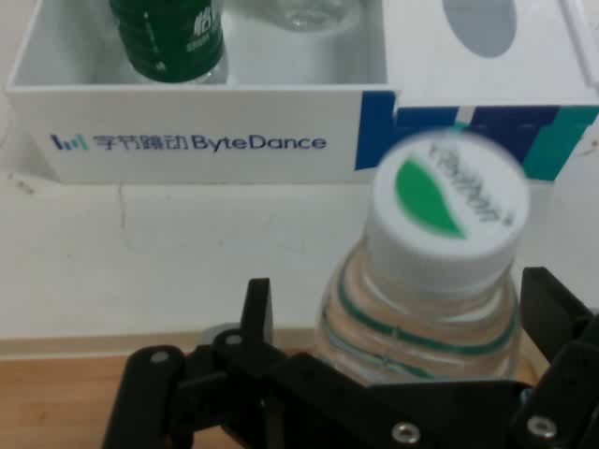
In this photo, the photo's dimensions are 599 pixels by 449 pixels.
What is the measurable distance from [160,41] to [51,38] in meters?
0.069

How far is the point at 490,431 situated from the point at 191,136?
244mm

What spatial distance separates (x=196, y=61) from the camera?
336 millimetres

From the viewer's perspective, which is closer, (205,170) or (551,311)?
(551,311)

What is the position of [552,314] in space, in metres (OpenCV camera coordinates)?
(0.071, 0.026, 0.160)

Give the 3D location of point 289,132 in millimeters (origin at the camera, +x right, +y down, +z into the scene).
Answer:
(-6, -50, 307)

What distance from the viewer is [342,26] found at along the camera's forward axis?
0.413 metres

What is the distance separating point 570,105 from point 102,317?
0.263m

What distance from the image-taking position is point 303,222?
0.335 metres

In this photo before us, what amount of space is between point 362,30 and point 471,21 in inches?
4.52

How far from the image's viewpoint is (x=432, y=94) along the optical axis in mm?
285

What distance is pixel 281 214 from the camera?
0.338 metres

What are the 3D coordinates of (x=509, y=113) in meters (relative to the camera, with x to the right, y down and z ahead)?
(0.105, -0.055, 0.286)

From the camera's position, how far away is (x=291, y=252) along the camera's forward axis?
1.067 feet

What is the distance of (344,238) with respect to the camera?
329 mm

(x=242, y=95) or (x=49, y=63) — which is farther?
(x=49, y=63)

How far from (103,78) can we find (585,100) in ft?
0.986

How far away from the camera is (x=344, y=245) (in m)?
0.327

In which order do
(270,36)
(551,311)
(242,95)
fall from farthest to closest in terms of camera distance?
(270,36) > (242,95) > (551,311)

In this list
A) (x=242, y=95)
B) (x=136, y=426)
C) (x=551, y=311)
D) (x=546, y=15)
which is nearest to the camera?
(x=136, y=426)

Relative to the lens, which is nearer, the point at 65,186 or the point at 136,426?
the point at 136,426

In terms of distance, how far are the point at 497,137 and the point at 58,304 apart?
0.253 meters

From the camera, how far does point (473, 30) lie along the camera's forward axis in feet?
1.012
